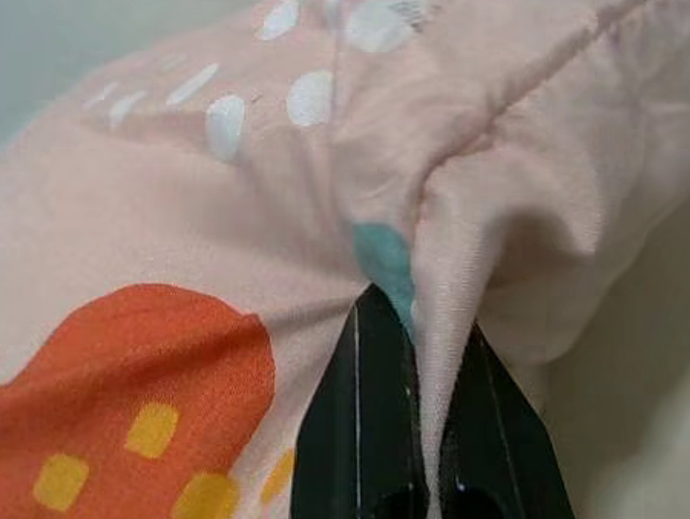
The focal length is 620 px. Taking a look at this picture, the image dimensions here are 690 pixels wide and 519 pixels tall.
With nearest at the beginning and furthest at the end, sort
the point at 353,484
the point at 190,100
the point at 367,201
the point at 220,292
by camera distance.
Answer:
the point at 353,484 < the point at 367,201 < the point at 220,292 < the point at 190,100

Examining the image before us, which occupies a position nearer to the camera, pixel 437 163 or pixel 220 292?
pixel 437 163

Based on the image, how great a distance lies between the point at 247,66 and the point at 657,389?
15.1cm

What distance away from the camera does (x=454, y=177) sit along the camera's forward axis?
8.2cm

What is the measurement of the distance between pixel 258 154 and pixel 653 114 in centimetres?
8.2

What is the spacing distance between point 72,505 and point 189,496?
0.020 m

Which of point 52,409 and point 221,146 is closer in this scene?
point 52,409

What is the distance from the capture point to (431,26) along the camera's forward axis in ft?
0.401

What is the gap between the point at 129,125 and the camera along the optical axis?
0.155 meters

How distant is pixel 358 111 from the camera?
0.103 metres

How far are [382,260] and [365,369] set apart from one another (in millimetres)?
17

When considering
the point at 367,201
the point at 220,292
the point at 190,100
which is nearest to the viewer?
the point at 367,201

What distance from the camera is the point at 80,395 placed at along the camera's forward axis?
0.109 meters

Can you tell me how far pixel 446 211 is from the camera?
0.078m

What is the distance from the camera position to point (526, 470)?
70mm

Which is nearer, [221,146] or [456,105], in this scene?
[456,105]

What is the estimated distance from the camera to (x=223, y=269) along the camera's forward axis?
0.120 metres

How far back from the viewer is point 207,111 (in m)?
0.151

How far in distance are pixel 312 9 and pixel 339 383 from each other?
11.9cm

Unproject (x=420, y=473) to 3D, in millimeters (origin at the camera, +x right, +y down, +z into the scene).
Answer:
(8, 24, 70)

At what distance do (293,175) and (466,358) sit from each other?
2.27 inches

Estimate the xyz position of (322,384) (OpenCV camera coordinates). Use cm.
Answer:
(-0.3, 1.6, 8.0)

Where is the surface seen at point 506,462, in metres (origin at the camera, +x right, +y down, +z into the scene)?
(0.018, 0.023, 0.070)
